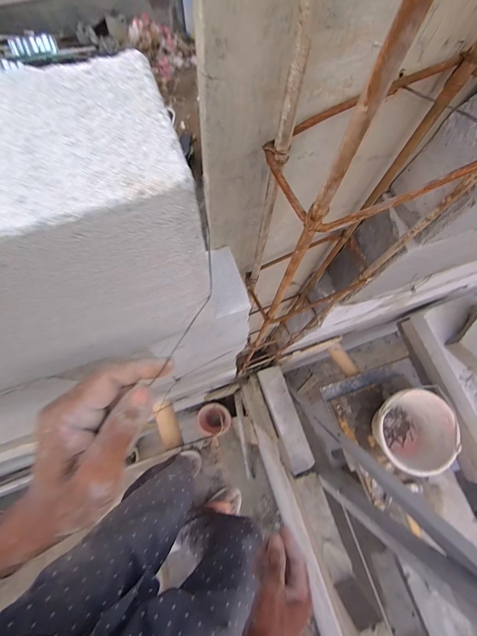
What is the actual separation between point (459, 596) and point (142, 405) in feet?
1.525

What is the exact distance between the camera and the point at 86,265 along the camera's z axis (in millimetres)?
132

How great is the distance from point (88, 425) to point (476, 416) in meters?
1.184

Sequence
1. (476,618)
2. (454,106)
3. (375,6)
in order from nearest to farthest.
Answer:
(375,6)
(454,106)
(476,618)

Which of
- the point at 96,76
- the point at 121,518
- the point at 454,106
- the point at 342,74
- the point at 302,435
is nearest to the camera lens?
the point at 96,76

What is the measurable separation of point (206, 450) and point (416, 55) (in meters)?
1.149

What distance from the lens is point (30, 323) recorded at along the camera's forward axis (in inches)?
6.56

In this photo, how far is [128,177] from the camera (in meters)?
0.109

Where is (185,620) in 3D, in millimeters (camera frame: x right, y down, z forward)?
(-83, 473, 479)

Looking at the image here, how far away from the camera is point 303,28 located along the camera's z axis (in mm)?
129

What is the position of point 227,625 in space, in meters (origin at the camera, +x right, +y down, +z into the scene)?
(-0.017, 0.485, 0.482)

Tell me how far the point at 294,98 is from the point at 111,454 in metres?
0.233

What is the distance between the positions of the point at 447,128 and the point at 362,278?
16.7 centimetres

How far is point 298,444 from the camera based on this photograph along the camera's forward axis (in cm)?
103.2

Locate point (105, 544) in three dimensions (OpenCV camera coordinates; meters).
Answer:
(-0.213, 0.363, 0.490)

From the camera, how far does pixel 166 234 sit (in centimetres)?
13.4

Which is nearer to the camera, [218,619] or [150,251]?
[150,251]

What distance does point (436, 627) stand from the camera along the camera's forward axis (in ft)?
3.245

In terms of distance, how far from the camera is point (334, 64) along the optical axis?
0.559ft

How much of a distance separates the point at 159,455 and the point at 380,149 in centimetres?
116.8

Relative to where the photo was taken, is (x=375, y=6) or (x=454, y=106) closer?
(x=375, y=6)

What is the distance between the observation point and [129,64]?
0.123 metres
